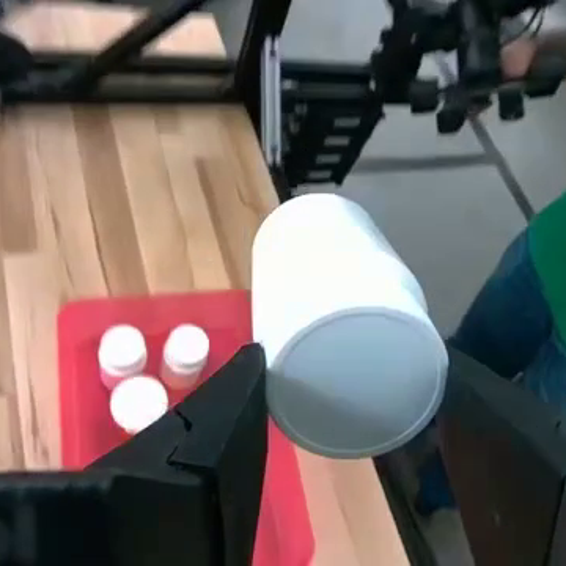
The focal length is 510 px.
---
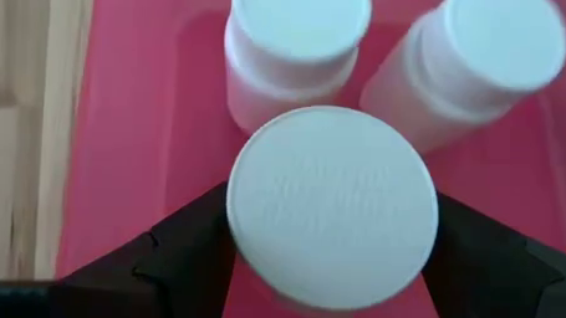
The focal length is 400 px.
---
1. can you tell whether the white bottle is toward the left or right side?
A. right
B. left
A. right
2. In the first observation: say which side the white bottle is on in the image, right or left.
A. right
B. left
B. left
